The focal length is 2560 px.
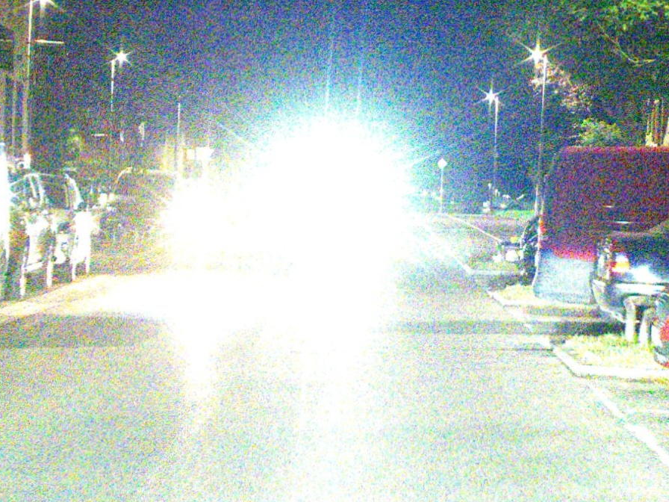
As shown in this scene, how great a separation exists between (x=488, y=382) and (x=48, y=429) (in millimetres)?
4478

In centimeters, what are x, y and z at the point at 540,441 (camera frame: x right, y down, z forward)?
(118, 109, 1469)

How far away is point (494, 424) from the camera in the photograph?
15747 millimetres

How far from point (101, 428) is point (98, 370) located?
447 centimetres

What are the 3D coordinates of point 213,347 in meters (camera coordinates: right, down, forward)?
(-1.07, 0.85, 22.64)

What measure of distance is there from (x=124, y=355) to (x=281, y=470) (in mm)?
8321

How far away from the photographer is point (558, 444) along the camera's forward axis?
14.5m

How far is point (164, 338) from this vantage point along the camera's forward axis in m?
23.7

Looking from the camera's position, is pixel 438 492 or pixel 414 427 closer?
pixel 438 492

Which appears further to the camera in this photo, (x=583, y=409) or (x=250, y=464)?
(x=583, y=409)

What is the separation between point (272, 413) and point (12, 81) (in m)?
43.2

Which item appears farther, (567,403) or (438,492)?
(567,403)

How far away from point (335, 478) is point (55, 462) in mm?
1615

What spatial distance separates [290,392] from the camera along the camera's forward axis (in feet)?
59.0

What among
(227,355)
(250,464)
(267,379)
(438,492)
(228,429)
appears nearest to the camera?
(438,492)

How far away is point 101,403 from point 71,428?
65.7 inches

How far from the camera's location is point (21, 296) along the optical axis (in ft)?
89.9

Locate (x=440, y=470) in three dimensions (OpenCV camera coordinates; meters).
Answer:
(0.54, 1.12, 13.23)

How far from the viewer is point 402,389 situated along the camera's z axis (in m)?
18.3

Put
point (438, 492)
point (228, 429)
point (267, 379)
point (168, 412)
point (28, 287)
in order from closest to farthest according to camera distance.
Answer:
point (438, 492), point (228, 429), point (168, 412), point (267, 379), point (28, 287)

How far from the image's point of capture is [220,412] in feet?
54.4

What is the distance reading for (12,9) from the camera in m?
58.5

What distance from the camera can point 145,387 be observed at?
1839 centimetres
